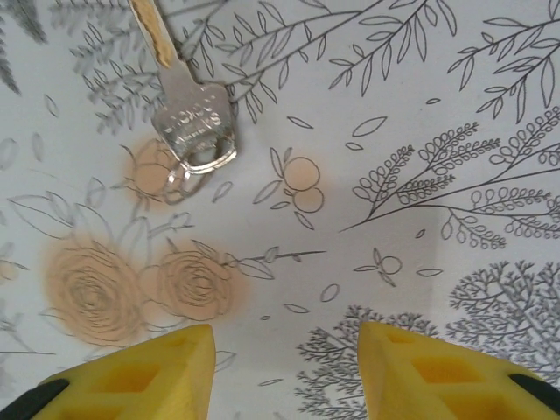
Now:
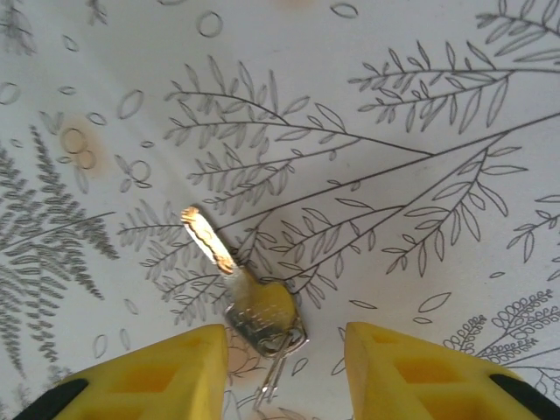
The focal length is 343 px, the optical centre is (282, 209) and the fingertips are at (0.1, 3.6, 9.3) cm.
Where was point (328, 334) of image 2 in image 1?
[258, 154]
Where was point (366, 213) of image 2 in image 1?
[322, 15]
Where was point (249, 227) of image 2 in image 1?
[199, 18]
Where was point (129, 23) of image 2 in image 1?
out of view
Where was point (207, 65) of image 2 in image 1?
out of view
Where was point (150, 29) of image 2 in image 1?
out of view
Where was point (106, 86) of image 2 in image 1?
out of view
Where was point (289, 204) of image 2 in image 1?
out of view
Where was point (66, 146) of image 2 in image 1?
out of view
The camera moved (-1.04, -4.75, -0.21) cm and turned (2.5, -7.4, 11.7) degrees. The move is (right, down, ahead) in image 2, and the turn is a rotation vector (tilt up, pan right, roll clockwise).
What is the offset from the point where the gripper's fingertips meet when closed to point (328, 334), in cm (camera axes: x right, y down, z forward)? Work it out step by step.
Same point in image 1: (258, 154)
Lens distortion: small
Corrected for the turn = (258, 154) rotated by (-2.5, 7.4, -11.7) degrees = (293, 171)
Disparity in y = 171 - 334 = -163 px
Pixels from centre = 171 - 209 = -38 px
Depth = (focal length · move down - pixels from centre · move ahead) / disparity = (343 · (-4.75) - (-38) · (-0.21)) / (-163) = (-1629.25 - 7.98) / (-163) = -1637.23 / (-163) = 10.0 cm
Right of the camera = (x - centre x) · depth / focal length = (328 - 282) · 10.0 / 343 = 1.3 cm
Down from the camera = (y - centre y) · depth / focal length = (334 - 209) · 10.0 / 343 = 3.6 cm
From the fingertips = (right, down, depth) - fingertips = (1.3, 3.6, 10.0) - (0.1, 3.6, 9.3) = (1.2, 0.0, 0.7) cm
Would closing now pinch that exact spot? maybe
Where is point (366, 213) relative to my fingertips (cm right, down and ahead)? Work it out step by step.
Same point in image 1: (322, 15)
Lens distortion: small
Corrected for the turn = (322, 15) rotated by (-2.5, 7.4, -11.7) degrees = (327, 23)
Disparity in y = 23 - 213 = -190 px
Pixels from centre = 23 - 209 = -186 px
Depth = (focal length · move down - pixels from centre · move ahead) / disparity = (343 · (-4.75) - (-186) · (-0.21)) / (-190) = (-1629.25 - 39.06) / (-190) = -1668.31 / (-190) = 8.8 cm
Right of the camera = (x - centre x) · depth / focal length = (366 - 282) · 8.8 / 343 = 2.2 cm
Down from the camera = (y - centre y) · depth / focal length = (213 - 209) · 8.8 / 343 = 0.1 cm
From the fingertips = (right, down, depth) - fingertips = (2.2, 0.1, 8.8) - (0.1, 3.6, 9.3) = (2.1, -3.5, -0.5) cm
Would closing now pinch that exact spot? no
